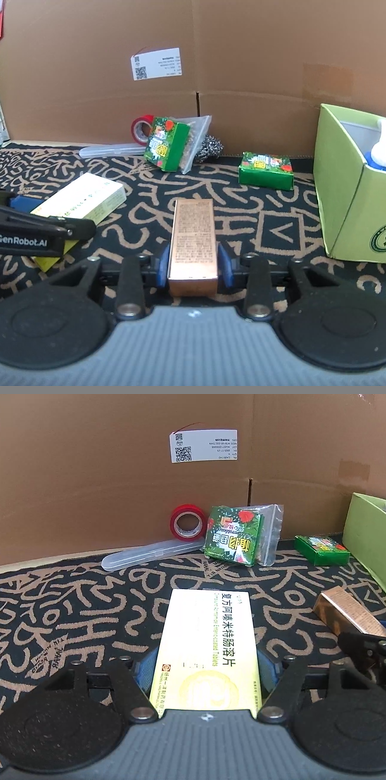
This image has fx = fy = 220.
Prompt: Now determine: pixel (316, 745) or the red tape roll @ (187, 522), which is farther from the camera?
Response: red tape roll @ (187, 522)

Prompt: Judging from the image, how far is the cardboard wall @ (91, 483) from the zip bag @ (234, 535)? Report lengths in centimetres. Round it. Number only.
Response: 19

Prompt: I need to know which is nearer the camera, the zip bag @ (234, 535) or pixel (336, 694).
Response: pixel (336, 694)

Prompt: What's the depth of pixel (120, 496) in this frame? Report lengths in centimetres. Round it. Number only.
Response: 26

Prompt: Please tell me whether pixel (265, 563) or pixel (300, 640) is farther from the camera.
Response: pixel (265, 563)

Prompt: So how far away from us is the cardboard wall @ (91, 483) in this picture? Report lengths in centimetres. Round it. Number only.
Response: 24

Prompt: Estimate the camera's range to pixel (74, 567). Report lengths in centimetres. Round it. Number only.
Response: 26

Prompt: What's the 3D distance the red tape roll @ (187, 522) to pixel (120, 496)? Report lengths in centimetres. Round it. Number only.
Response: 10

